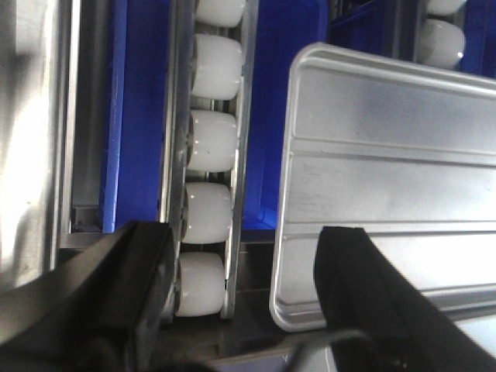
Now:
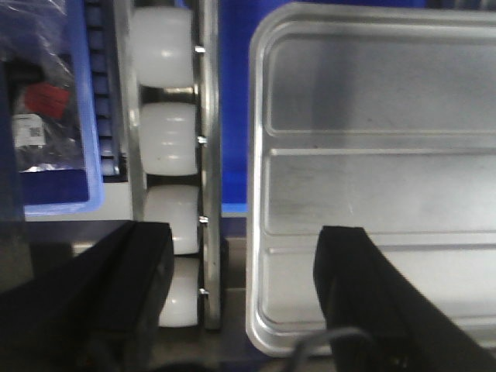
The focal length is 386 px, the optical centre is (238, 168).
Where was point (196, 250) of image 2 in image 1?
[225, 238]
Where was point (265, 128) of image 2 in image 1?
[292, 134]
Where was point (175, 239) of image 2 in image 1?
[212, 225]
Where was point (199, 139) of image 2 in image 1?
[234, 143]
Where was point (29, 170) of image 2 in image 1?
out of view
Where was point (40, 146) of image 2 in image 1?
out of view
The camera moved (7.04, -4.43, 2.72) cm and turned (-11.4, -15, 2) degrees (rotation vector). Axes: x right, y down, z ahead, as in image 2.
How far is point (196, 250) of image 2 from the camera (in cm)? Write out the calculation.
Match in image 1: (225, 238)
Lens distortion: small
Corrected for the turn = (225, 238) rotated by (11.4, 15, -2) degrees = (328, 159)
Disparity in x = 328 - 196 = 132 px
Pixels from centre = 328 - 238 = 90 px
Depth = (focal length · move right - pixels from centre · move ahead) / disparity = (386 · 7.04 - 90 · 2.72) / 132 = (2717.44 - 244.8) / 132 = 2472.64 / 132 = 18.7 cm
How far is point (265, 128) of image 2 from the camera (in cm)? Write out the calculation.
Match in image 1: (292, 134)
Lens distortion: small
Corrected for the turn = (292, 134) rotated by (11.4, 15, -2) degrees = (404, 44)
Disparity in x = 404 - 265 = 139 px
Pixels from centre = 404 - 238 = 166 px
Depth = (focal length · move right - pixels from centre · move ahead) / disparity = (386 · 7.04 - 166 · 2.72) / 139 = (2717.44 - 451.52) / 139 = 2265.92 / 139 = 16.3 cm
